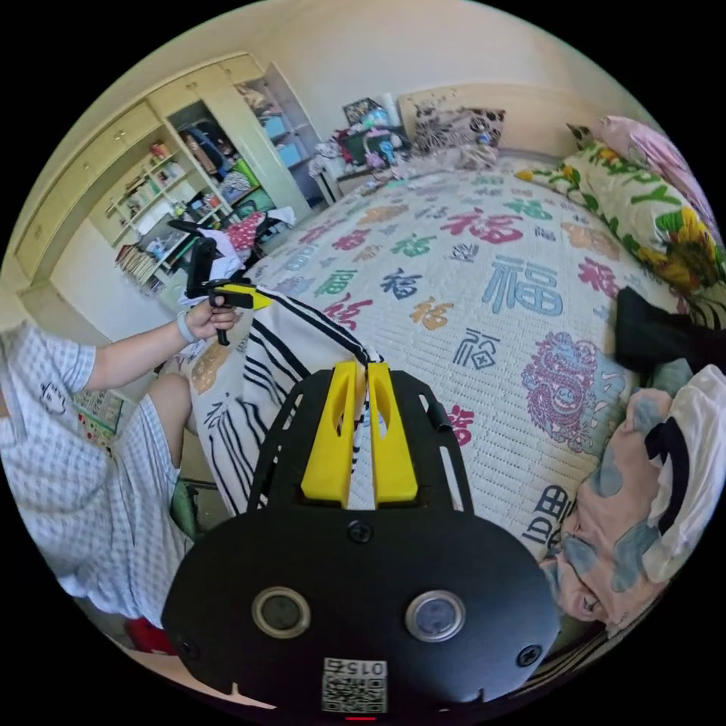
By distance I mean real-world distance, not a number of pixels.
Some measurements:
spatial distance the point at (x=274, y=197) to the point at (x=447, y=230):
104.8 inches
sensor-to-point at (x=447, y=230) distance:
19.0 inches
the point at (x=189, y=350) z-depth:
25.5 inches
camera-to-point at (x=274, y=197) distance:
77.9 inches
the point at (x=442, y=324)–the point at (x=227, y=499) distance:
20.0 inches
